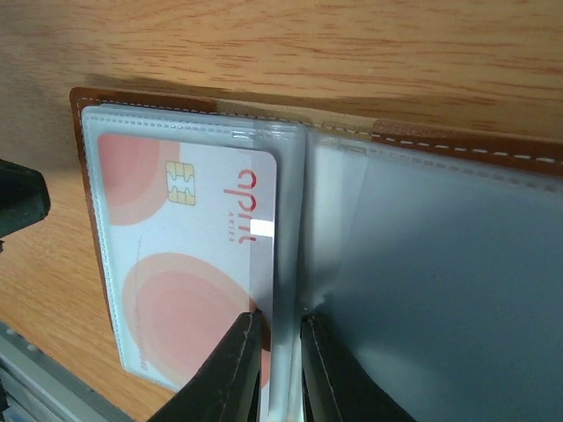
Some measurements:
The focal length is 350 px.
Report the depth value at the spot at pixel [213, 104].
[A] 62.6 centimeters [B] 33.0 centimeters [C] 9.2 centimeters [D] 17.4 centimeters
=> [C]
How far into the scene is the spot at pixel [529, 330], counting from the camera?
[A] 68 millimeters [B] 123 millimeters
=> [A]
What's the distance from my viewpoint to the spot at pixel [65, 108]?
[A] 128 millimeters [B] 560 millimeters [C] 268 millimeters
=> [A]
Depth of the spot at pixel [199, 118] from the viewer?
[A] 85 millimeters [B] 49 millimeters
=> [A]
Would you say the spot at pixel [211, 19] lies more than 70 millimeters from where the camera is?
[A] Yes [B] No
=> [A]
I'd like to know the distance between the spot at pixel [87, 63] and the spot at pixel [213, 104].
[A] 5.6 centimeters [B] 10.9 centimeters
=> [A]
